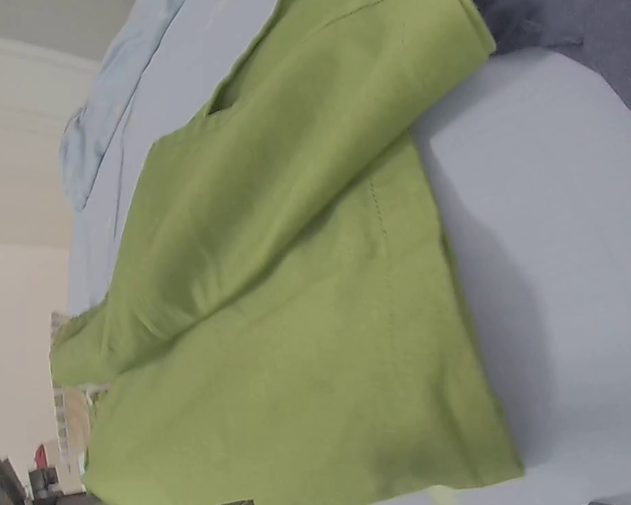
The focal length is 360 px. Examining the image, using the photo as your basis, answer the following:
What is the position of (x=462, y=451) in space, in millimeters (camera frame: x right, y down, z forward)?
(41, 57, 87)

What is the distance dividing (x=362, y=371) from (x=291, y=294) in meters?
0.051

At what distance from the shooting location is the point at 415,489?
0.313 ft

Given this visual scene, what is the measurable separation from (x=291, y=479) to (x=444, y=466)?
0.072 m

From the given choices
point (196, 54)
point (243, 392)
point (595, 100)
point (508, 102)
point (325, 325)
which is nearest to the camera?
point (595, 100)

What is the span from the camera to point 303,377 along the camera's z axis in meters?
0.135

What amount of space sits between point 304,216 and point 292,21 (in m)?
0.135

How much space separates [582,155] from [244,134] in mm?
132

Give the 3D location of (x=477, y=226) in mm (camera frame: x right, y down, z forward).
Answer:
(49, -9, 104)

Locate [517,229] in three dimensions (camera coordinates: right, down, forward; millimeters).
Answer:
(58, -9, 94)

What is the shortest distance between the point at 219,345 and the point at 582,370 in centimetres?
16.4

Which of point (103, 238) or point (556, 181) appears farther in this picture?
point (103, 238)

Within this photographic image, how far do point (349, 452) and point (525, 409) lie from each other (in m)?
0.065

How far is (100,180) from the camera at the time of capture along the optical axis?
77.6 cm

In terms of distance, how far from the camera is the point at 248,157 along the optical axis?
162 mm

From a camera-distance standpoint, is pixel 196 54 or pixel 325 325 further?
pixel 196 54

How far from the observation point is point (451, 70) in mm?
108

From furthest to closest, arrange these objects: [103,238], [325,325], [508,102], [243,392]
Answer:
[103,238] > [243,392] > [325,325] > [508,102]

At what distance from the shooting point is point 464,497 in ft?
0.284

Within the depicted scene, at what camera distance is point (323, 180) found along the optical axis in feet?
0.455

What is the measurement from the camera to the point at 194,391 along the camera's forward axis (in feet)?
0.636

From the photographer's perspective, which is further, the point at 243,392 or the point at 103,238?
the point at 103,238

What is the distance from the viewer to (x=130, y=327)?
214 mm
